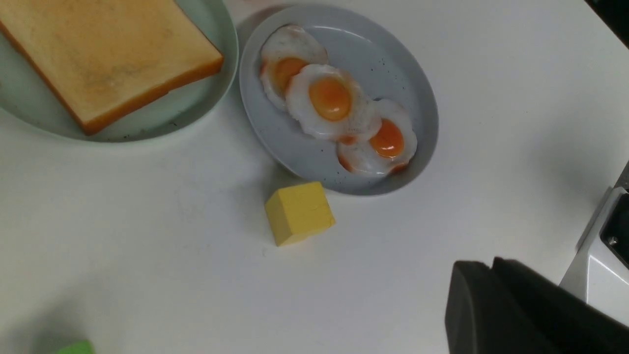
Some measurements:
With image rows numbered from the top starting at zero, is the row number of the crust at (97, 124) larger than that of the toast?
yes
Suppose the crust gets nudged to the left in the picture; would it end up more centred?
no
Which side of the crust do I nudge, left or right, so it ends up farther from the middle of the image?
right
Trimming the picture strip by strip from its top, does the toast survive longer than the crust?
no
